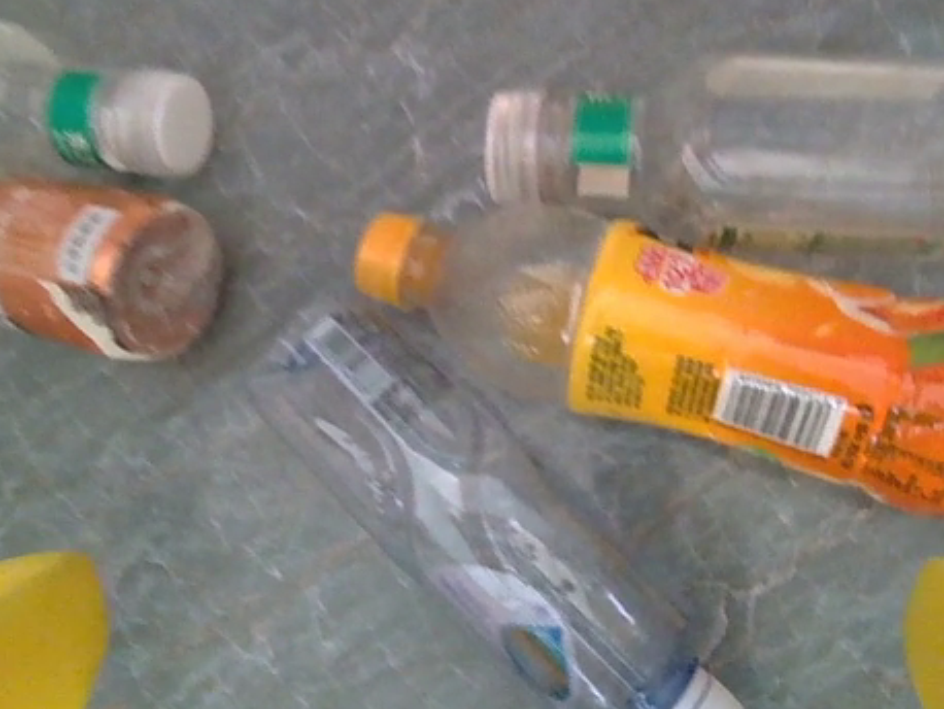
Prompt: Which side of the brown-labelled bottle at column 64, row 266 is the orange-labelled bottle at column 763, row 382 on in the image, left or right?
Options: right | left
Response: right

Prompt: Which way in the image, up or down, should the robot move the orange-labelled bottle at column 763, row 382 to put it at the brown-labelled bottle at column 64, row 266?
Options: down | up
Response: up

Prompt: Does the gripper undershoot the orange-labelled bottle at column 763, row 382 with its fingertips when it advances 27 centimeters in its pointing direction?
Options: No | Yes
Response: No

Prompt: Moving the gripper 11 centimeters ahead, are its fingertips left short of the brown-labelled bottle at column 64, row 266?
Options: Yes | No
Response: Yes

